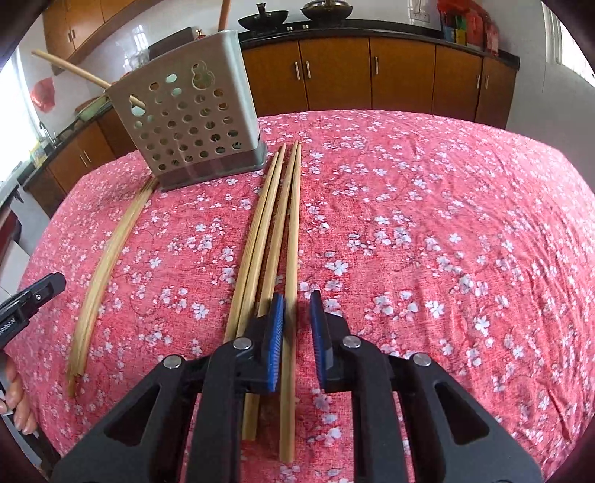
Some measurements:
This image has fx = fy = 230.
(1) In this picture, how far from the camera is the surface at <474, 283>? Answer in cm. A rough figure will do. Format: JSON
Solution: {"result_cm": 12}
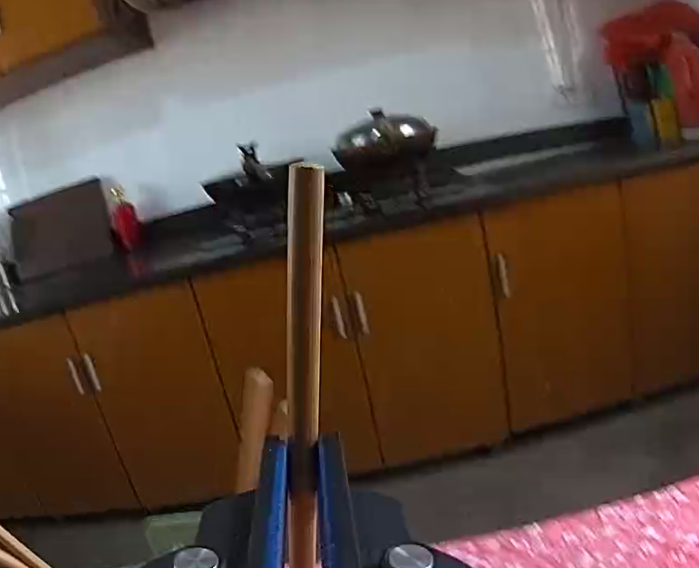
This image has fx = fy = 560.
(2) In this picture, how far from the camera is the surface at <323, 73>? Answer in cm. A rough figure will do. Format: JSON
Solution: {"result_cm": 185}
